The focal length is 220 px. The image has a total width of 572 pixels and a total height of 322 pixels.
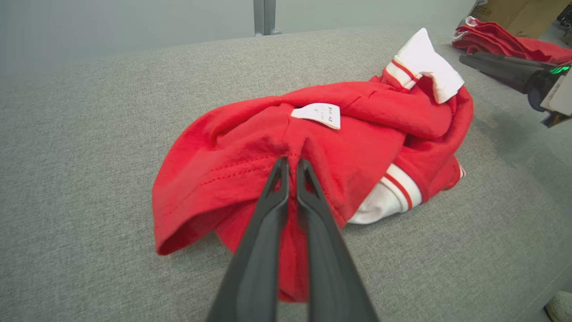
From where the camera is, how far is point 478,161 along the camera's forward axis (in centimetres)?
21.2

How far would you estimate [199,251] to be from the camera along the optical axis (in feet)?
0.47

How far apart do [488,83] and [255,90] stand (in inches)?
13.20

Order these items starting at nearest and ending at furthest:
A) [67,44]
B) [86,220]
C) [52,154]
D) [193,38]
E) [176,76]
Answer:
[86,220]
[52,154]
[176,76]
[67,44]
[193,38]

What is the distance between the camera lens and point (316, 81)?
26.2 centimetres

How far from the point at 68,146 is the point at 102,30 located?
16.15 inches

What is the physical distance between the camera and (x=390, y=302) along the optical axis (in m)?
0.14

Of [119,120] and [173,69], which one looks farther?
[173,69]

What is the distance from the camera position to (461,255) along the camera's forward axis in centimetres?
16.2

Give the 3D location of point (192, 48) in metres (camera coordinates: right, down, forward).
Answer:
(-0.126, -0.143, 0.290)

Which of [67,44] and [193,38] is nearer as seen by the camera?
[67,44]

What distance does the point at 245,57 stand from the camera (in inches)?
11.23

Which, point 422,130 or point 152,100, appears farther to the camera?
point 152,100

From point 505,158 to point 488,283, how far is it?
0.14 m

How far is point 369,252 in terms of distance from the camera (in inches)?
6.07

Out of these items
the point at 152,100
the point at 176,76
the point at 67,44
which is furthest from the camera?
the point at 67,44

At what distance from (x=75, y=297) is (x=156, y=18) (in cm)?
54.8

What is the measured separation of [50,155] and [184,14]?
1.511 ft

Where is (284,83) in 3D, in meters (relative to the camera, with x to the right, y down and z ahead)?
(-0.001, -0.082, 0.254)

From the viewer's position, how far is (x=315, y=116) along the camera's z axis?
147 mm

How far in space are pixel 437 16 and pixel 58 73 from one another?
1.15 meters

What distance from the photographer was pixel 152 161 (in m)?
0.18

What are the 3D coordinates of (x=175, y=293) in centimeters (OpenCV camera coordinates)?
(-6.6, 8.5, 12.9)
